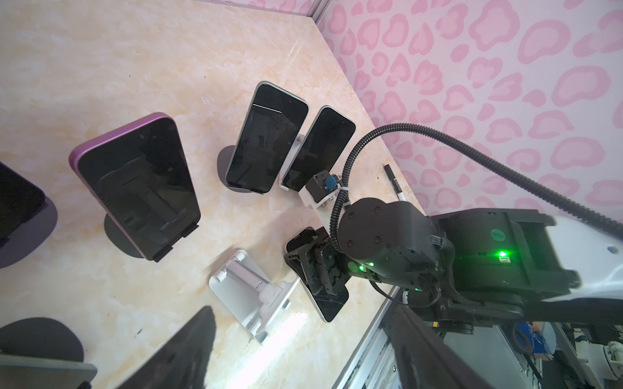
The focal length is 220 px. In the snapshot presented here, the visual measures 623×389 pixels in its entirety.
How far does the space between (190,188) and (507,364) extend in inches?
36.61

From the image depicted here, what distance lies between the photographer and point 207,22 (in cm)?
44.6

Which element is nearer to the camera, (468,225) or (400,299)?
(468,225)

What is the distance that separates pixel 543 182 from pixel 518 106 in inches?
7.10

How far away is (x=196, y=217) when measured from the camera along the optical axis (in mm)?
270

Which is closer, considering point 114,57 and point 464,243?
point 464,243

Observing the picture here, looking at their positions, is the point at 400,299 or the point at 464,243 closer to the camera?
the point at 464,243

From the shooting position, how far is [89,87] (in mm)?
297

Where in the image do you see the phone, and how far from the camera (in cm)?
(332,303), 37.9 cm

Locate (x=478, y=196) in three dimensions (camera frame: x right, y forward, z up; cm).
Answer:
(49.5, 61.3, -0.5)

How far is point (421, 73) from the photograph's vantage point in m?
0.595

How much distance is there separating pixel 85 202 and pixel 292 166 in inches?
10.62

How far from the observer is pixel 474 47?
0.507 meters

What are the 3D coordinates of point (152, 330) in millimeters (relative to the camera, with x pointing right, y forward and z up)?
(-173, 250, -147)

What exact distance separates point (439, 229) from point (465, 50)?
529 millimetres

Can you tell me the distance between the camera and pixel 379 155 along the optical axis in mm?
630

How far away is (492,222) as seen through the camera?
195 mm

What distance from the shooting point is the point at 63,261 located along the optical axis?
23.1 centimetres

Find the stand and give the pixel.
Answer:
(245, 292)
